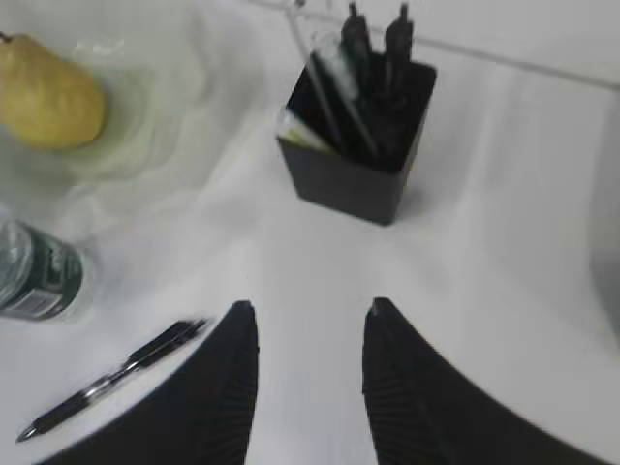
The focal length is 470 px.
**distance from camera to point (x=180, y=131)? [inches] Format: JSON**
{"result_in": 15.4}

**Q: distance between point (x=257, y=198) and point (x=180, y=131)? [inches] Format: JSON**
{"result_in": 3.6}

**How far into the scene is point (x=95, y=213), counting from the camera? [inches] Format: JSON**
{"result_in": 14.7}

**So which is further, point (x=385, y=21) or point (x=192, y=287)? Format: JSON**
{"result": "point (x=385, y=21)"}

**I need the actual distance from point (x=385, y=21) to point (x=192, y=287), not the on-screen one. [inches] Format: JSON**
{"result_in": 10.8}

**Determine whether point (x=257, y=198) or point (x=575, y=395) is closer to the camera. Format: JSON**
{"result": "point (x=575, y=395)"}

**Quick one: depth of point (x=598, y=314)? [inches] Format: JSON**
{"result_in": 12.3}

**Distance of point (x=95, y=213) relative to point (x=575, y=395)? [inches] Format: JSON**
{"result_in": 14.1}

